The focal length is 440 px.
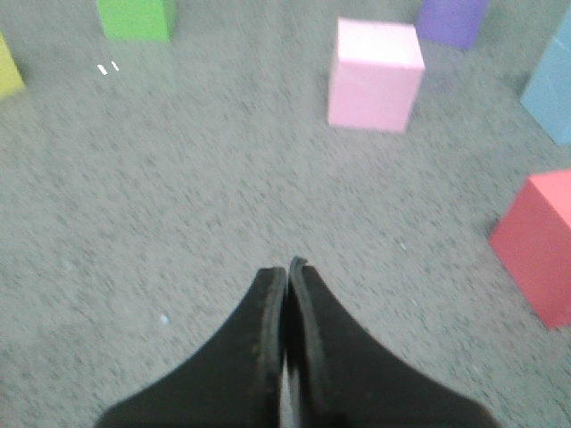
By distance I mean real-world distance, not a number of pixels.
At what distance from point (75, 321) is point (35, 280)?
0.126 ft

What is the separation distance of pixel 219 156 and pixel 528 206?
206 millimetres

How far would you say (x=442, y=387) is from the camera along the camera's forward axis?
6.5 centimetres

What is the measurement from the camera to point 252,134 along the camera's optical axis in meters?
0.348

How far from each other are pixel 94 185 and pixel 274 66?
0.203 metres

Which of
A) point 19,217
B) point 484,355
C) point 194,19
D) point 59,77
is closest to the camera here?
point 484,355

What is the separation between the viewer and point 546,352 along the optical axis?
238mm

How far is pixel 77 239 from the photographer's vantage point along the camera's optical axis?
0.887 ft

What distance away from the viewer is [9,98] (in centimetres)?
36.1

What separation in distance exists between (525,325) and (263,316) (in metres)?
0.216

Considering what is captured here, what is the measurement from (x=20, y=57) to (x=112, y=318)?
0.294m

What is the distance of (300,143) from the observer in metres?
0.344

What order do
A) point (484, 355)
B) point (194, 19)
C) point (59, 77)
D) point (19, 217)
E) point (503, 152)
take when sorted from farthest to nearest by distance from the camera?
point (194, 19) → point (59, 77) → point (503, 152) → point (19, 217) → point (484, 355)

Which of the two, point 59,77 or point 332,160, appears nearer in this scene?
point 332,160

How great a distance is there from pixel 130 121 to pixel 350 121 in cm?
17.6

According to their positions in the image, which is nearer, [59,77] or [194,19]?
[59,77]

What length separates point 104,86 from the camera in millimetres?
380

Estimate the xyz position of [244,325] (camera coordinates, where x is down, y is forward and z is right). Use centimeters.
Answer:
(2.6, 8.5, -0.8)

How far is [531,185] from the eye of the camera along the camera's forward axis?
0.794ft

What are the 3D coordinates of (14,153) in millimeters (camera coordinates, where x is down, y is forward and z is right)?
(-29, 318, -196)

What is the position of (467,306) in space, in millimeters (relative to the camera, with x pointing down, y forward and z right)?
(65, 254, 104)

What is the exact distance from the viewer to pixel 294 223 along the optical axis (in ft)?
0.946

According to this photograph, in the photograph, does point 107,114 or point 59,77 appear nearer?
point 107,114
